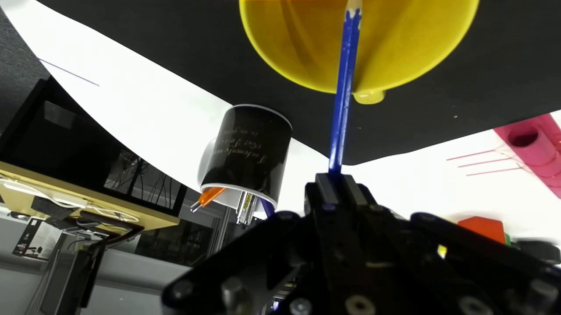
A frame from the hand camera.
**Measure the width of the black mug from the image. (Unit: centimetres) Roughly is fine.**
8cm.

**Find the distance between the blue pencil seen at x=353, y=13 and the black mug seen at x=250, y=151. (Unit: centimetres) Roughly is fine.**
20cm.

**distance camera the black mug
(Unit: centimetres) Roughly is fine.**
31cm.

